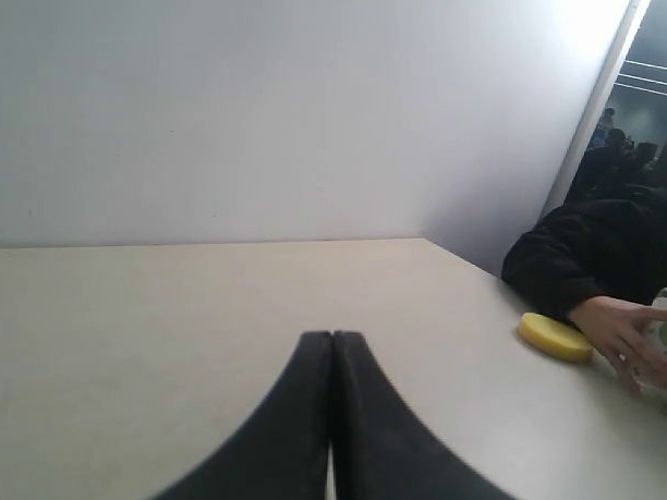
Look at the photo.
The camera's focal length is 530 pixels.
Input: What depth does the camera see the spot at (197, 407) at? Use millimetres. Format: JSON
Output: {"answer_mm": 468}
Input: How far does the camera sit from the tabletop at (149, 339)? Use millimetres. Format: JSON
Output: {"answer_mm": 541}
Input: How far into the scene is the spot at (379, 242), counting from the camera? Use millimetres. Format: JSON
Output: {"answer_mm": 1050}
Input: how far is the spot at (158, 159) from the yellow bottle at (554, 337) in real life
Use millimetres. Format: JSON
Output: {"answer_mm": 591}
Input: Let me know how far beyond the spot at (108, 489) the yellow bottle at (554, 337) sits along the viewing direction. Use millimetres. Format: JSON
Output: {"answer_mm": 386}
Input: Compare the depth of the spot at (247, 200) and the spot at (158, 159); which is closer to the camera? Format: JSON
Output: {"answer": "spot at (158, 159)"}
